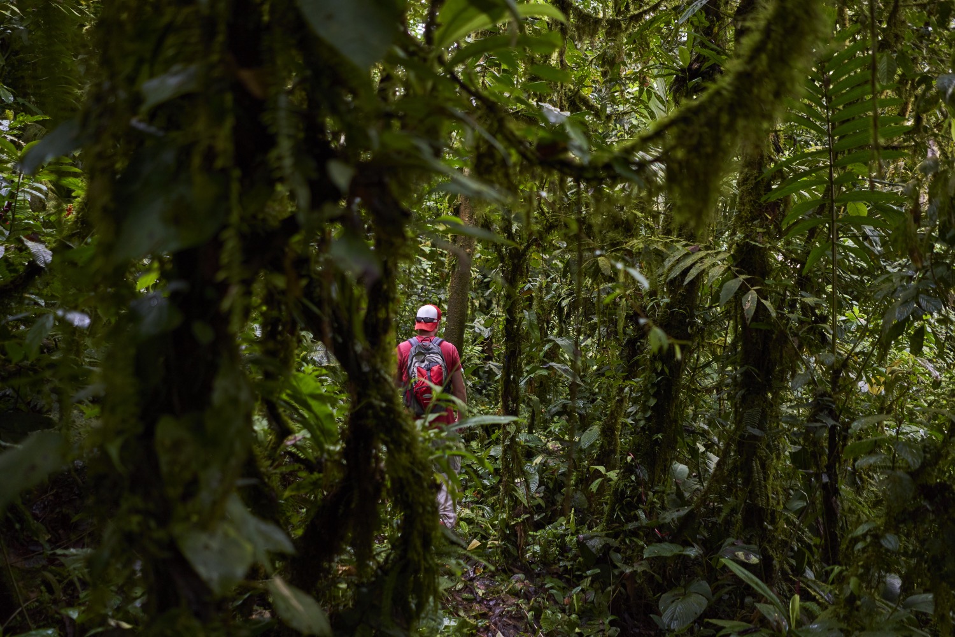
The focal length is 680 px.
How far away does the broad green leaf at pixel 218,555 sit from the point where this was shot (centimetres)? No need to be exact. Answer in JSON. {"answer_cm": 160}
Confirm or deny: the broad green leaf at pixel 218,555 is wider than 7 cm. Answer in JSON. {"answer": true}
